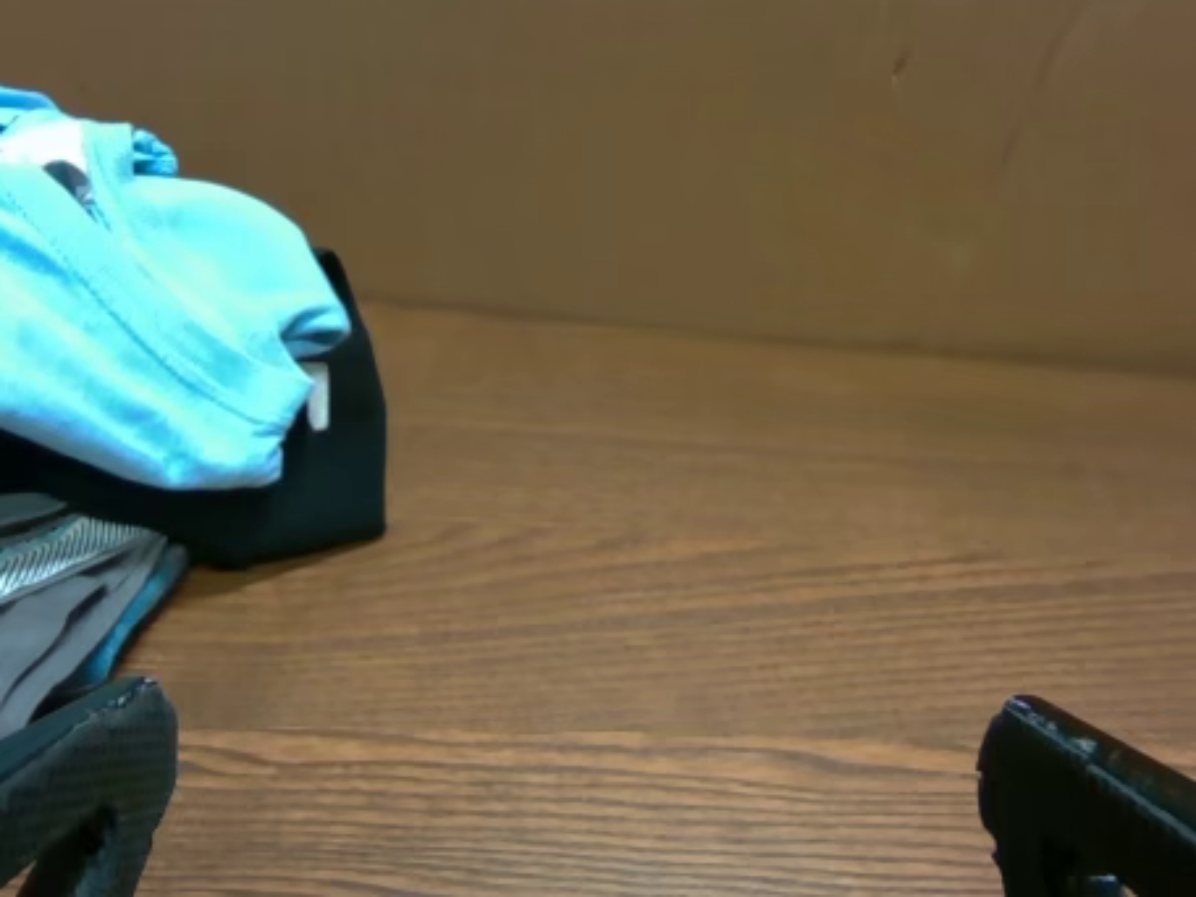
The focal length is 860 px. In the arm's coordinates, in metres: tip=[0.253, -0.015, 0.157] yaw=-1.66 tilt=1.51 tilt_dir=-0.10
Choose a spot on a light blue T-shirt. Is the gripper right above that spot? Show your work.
Light blue T-shirt: at (1, 276)
Spot straight below the gripper: below the image
Gap right in the image ≈ -0.178 m
Gap up in the image ≈ 0.186 m
Image right, in the arm's axes = (cos(yaw), sin(yaw)) = (cos(-1.66), sin(-1.66)) = (-0.089, -0.996)
Image up, in the arm's axes = (-sin(yaw), cos(yaw)) = (0.996, -0.089)
Move = gap right · image right + gap up · image up = -0.178 · (-0.089, -0.996) + 0.186 · (0.996, -0.089) = (0.201, 0.161) m
Target = tip + move = (0.253, -0.015) + (0.201, 0.161) = (0.454, 0.146) m
Length of the move = √(0.201² + 0.161²) = 0.258 m
Lined up (within 0.02 m)? 0.258 ≥ 0.02, so no
